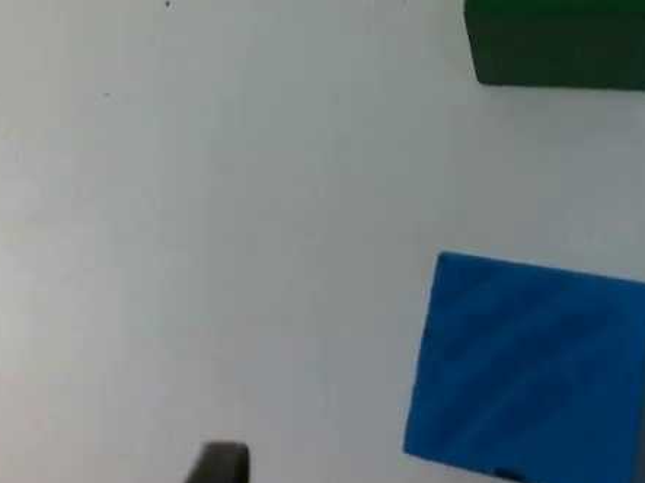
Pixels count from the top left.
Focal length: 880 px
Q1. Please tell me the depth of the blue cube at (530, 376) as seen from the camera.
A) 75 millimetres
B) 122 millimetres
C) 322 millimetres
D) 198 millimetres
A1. D

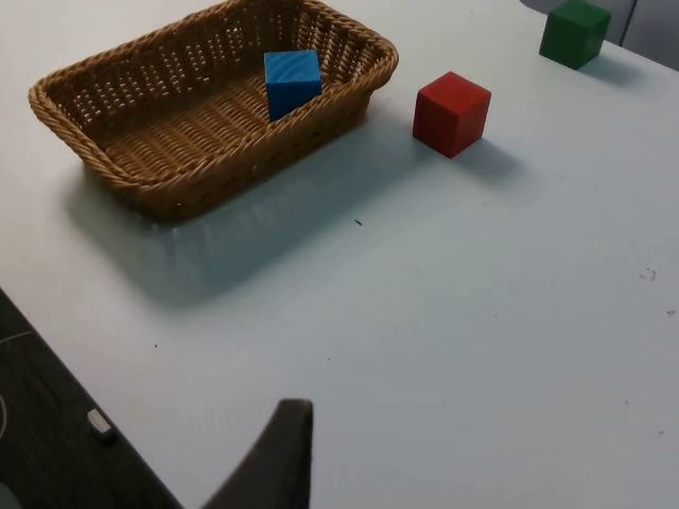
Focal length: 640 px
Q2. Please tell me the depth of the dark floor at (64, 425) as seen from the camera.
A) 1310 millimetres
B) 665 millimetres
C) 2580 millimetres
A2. A

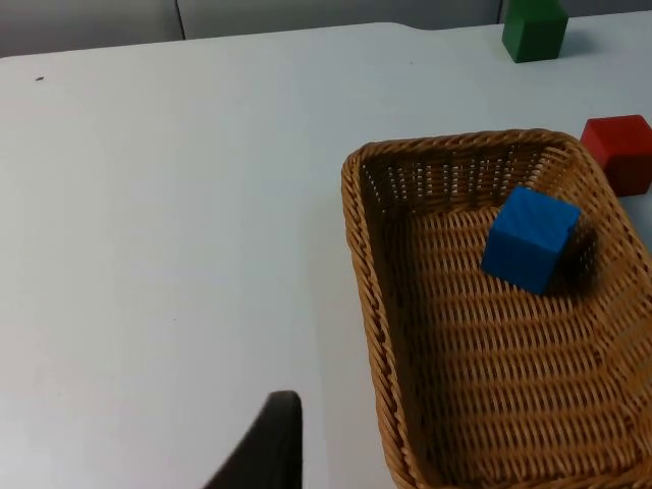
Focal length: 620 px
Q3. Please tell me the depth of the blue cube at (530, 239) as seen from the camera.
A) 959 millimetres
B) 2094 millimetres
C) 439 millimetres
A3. C

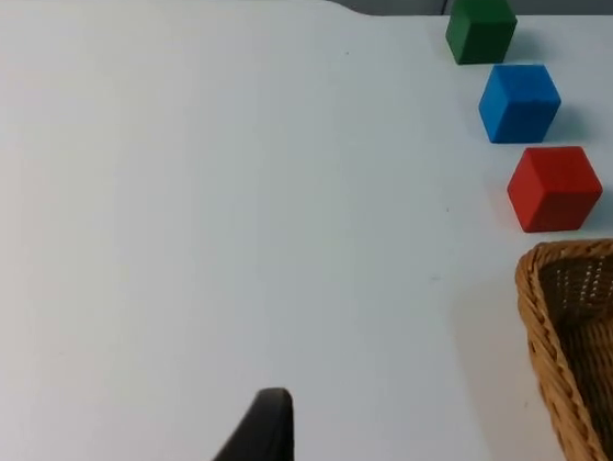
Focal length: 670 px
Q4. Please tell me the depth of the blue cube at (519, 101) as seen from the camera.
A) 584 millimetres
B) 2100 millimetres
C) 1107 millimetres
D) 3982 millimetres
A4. A

